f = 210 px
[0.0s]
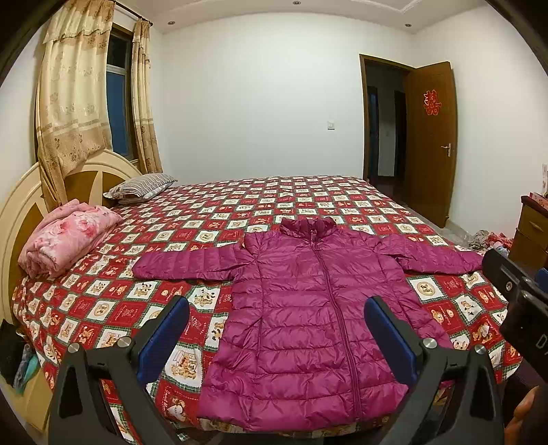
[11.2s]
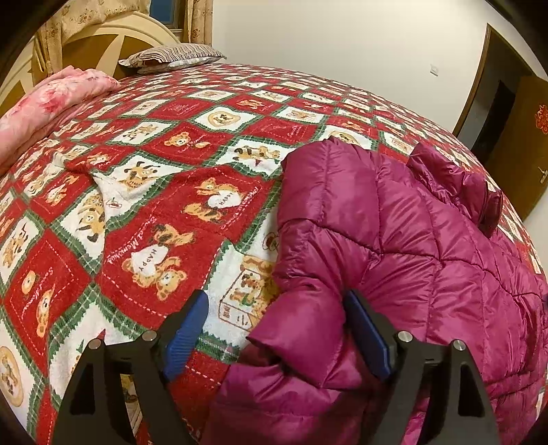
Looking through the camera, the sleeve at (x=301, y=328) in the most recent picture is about 0.079 meters away.
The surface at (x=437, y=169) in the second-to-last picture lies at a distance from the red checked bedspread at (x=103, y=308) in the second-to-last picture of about 3.002 meters.
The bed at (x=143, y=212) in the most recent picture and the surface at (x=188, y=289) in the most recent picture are 0.081 meters apart.
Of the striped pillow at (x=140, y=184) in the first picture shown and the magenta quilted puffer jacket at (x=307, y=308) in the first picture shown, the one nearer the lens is the magenta quilted puffer jacket.
